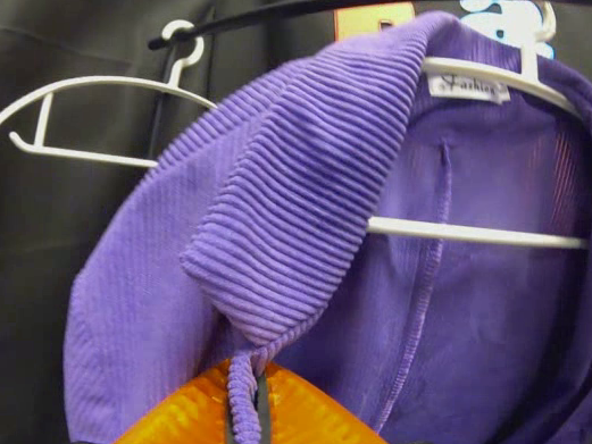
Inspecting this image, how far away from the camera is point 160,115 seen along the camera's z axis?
0.618ft

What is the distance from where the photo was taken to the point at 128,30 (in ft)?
0.937

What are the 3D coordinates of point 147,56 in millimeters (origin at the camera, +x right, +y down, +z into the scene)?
(-151, -195, 317)

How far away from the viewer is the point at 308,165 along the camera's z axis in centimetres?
7.7

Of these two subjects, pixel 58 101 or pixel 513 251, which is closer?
pixel 513 251

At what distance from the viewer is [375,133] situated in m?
0.077

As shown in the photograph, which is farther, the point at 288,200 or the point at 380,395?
the point at 380,395

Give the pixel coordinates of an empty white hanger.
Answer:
(71, 118)

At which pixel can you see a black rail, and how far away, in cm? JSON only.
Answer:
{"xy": [320, 2], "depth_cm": 12.3}

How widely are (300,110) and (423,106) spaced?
36mm

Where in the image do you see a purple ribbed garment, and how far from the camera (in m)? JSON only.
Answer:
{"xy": [308, 209], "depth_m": 0.080}

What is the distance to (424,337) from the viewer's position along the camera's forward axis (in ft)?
0.361

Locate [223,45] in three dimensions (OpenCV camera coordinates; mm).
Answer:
(-93, -269, 429)

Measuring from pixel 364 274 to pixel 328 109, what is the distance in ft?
0.177

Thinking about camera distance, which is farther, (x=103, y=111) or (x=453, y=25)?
(x=103, y=111)

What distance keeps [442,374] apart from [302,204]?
93 mm

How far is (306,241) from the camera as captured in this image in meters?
0.081

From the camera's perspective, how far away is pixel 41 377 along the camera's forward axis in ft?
0.788

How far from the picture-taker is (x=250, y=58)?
0.427 metres

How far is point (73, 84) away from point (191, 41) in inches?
3.16
